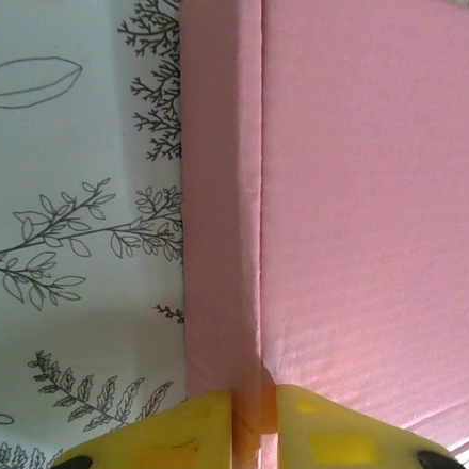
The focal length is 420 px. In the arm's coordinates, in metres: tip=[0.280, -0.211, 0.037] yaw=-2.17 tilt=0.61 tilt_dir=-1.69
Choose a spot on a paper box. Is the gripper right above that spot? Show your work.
Paper box: at (383, 149)
Going straight down, the gripper lands at: (252, 407)
Gap right in the image ≈ 0.051 m
Gap up in the image ≈ 0.058 m
Image right, in the arm's axes = (cos(yaw), sin(yaw)) = (cos(-2.17), sin(-2.17)) = (-0.564, -0.826)
Image up, in the arm's axes = (-sin(yaw), cos(yaw)) = (0.826, -0.564)
Move = gap right × image right + gap up × image up = 0.051 × (-0.564, -0.826) + 0.058 × (0.826, -0.564) = (0.019, -0.075) m
Target = tip + move = (0.280, -0.211) + (0.019, -0.075) = (0.299, -0.286) m
Distance to move = √(0.019² + (-0.075)²) = 0.077 m
Lined up (within 0.02 m)? 0.077 ≥ 0.02, so no
